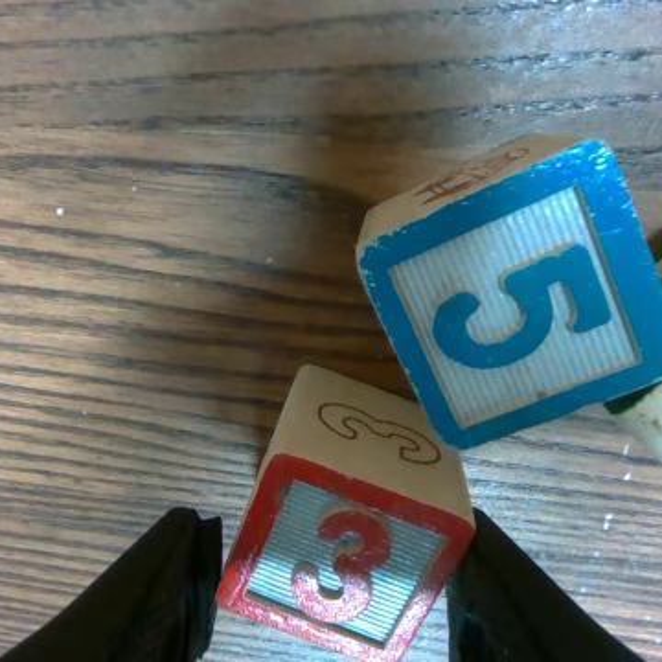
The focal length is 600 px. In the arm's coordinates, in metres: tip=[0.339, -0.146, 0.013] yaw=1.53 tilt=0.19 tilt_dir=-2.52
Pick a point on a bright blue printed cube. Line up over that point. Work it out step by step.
Bright blue printed cube: pixel (512, 278)
Going straight down, the gripper lands at: (305, 543)
Error right in the picture ≈ 0.025 m
Error up in the picture ≈ 0.046 m
Picture right, in the arm's axes = (cos(yaw), sin(yaw)) = (cos(1.53), sin(1.53)) = (0.041, 0.999)
Picture up, in the arm's axes = (-sin(yaw), cos(yaw)) = (-0.999, 0.041)
Move = error right × picture right + error up × picture up = 0.025 × (0.041, 0.999) + 0.046 × (-0.999, 0.041) = (-0.045, 0.027) m
Goal = tip + move = (0.339, -0.146) + (-0.045, 0.027) = (0.294, -0.119) m
Length of the move = √((-0.045)² + 0.027²) = 0.052 m
Lined up before the move (within 0.02 m)? 0.052 ≥ 0.02, so no
